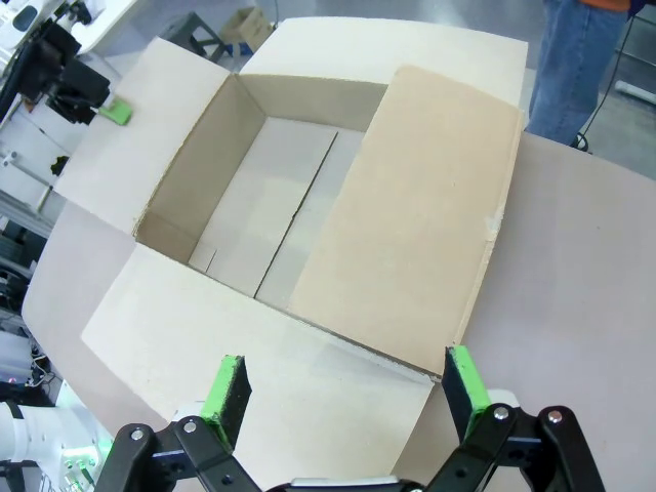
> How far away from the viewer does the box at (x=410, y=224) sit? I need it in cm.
26.9
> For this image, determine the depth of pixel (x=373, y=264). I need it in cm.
26.3
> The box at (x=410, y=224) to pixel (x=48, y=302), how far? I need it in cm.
67.2
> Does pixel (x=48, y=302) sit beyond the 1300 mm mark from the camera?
nope
